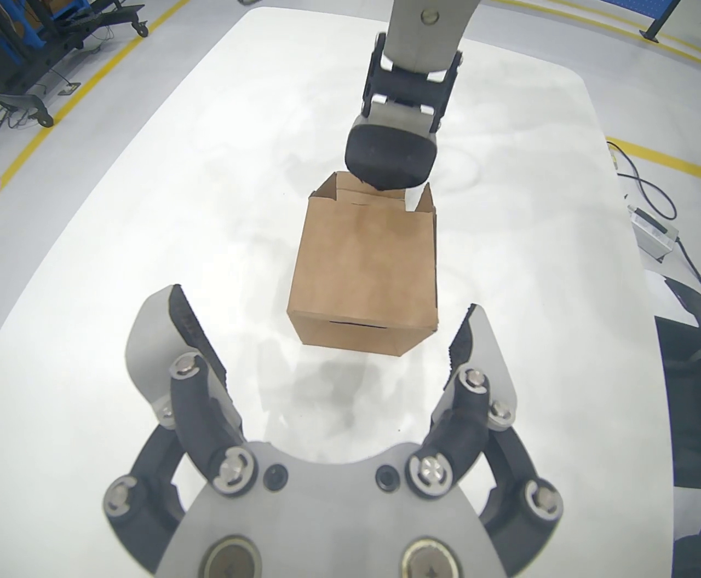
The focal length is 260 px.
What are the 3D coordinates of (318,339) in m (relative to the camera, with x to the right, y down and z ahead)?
(-0.012, 0.034, 0.193)

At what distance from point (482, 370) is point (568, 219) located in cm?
29.9

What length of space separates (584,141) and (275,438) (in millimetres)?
510

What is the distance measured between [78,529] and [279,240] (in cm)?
26.6

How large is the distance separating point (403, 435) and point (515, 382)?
0.103m

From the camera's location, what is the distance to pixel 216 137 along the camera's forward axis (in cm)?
30.4

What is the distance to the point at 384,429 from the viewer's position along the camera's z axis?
191mm

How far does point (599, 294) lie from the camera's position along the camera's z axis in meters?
0.240

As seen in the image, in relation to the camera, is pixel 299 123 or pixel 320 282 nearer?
pixel 320 282

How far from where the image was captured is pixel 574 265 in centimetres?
25.2

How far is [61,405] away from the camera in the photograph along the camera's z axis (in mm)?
188

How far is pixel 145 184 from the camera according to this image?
0.274 metres

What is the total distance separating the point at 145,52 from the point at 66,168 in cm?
103.9

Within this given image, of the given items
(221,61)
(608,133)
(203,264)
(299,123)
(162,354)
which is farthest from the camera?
(608,133)

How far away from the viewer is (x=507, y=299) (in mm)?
236

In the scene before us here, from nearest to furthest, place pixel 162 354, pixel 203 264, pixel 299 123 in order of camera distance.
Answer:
pixel 162 354 → pixel 203 264 → pixel 299 123

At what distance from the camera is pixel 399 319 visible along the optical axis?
13.9cm

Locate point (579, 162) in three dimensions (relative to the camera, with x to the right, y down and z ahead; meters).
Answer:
(0.310, -0.167, 0.310)

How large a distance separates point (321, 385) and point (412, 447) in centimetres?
14.6

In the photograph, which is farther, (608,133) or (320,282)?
(608,133)

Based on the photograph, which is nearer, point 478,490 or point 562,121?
point 478,490

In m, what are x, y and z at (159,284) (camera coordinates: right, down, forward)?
(-0.157, -0.008, 0.229)

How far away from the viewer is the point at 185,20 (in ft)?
5.584
